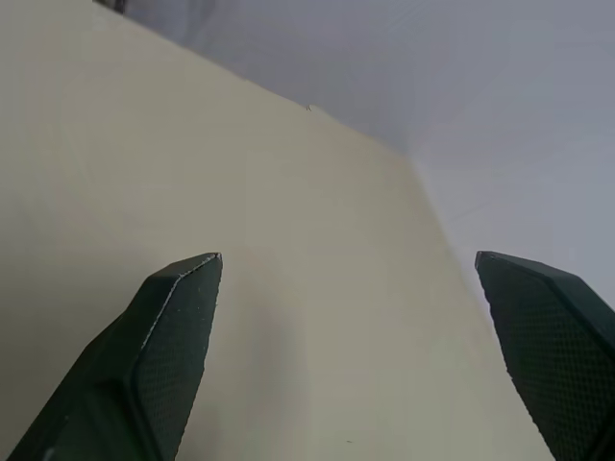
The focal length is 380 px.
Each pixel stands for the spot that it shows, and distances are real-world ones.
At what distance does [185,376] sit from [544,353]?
6.9cm

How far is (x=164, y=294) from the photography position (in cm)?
6.9

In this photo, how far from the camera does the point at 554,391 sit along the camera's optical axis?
0.069 metres

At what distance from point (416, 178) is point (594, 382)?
624 mm

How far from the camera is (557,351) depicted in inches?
2.68

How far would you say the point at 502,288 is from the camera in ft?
0.296

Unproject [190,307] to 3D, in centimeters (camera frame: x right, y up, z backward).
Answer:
(-2.4, -1.5, -7.8)

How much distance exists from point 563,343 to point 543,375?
0.40 inches

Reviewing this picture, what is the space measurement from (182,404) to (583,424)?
0.231 ft

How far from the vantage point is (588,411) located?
0.202 feet

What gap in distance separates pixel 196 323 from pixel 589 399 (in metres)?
0.073

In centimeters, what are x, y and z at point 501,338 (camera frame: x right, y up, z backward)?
(4.5, -2.5, -9.0)

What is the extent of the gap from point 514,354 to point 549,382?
13 mm

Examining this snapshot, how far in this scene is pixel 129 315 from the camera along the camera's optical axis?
6.4 centimetres

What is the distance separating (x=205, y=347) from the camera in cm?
8.9

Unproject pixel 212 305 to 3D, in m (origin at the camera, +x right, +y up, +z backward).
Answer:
(-0.024, -0.018, -0.097)

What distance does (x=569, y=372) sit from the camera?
0.065 metres

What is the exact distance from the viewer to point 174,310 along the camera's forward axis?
0.228 feet
